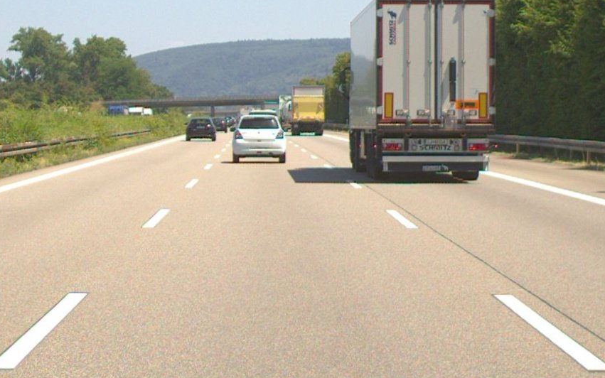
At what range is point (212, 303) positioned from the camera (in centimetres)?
1935

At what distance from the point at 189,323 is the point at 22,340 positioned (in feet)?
5.59

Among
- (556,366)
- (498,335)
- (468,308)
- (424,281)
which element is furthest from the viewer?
(424,281)

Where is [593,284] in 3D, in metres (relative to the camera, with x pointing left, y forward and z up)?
(-2.56, 21.49, -0.83)

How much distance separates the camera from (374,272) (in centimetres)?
2295

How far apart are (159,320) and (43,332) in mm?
1255

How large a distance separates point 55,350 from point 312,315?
3.14 metres

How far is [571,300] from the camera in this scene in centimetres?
1959

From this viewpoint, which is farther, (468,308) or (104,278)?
(104,278)

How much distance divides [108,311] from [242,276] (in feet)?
13.5

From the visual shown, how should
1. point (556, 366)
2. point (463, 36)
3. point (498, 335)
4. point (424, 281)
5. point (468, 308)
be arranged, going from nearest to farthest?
point (556, 366) < point (498, 335) < point (468, 308) < point (424, 281) < point (463, 36)

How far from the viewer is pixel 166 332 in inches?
661

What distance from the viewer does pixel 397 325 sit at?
17292 mm

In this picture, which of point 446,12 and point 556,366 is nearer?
point 556,366

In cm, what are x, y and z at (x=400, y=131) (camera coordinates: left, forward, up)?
(-210, 5208, 123)

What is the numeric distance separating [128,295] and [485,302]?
2.93 metres

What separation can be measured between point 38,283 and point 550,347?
6.48 metres

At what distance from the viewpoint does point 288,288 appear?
823 inches

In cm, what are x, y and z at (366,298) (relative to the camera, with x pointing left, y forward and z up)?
(-52, 1986, -88)

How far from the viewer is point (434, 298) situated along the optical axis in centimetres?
1985

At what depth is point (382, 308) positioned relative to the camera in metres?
19.0

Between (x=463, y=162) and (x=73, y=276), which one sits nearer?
(x=73, y=276)

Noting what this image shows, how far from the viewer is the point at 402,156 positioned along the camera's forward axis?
179 feet
